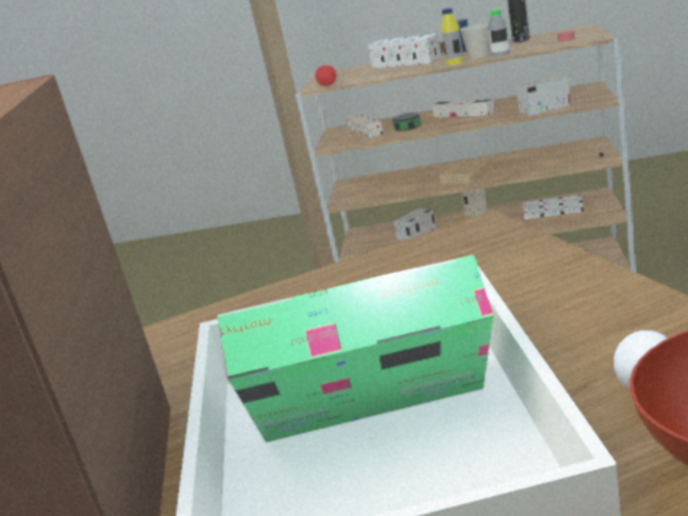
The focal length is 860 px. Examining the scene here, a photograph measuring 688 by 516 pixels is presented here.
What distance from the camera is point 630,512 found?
612mm

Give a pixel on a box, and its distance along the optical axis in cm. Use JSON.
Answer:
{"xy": [359, 348], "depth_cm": 67.1}

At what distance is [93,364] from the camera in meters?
0.660

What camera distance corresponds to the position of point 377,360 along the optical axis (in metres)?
0.697

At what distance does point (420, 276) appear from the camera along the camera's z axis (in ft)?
2.282

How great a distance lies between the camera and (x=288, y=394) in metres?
0.720

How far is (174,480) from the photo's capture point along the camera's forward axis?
787mm

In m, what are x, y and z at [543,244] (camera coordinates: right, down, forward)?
(0.264, -0.019, 1.120)

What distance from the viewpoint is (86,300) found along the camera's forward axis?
69.0cm

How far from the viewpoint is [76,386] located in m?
0.601

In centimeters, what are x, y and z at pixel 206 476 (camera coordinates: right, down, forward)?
(-11.1, 17.6, 69.4)
